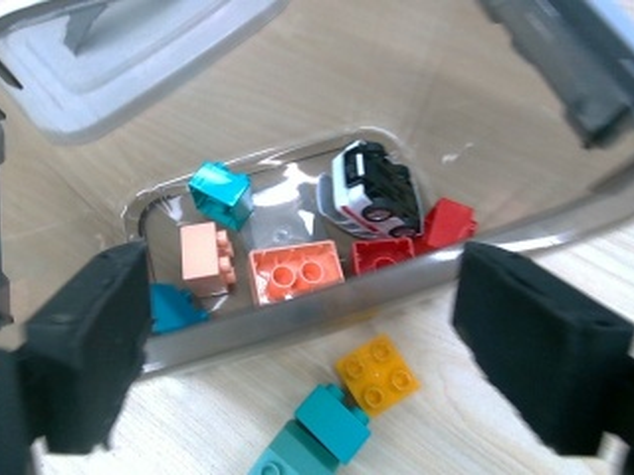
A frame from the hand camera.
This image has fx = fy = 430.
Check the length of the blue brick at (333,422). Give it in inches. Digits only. 1.2
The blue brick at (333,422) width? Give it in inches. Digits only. 0.7
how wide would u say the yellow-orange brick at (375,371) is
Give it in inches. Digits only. 1.2
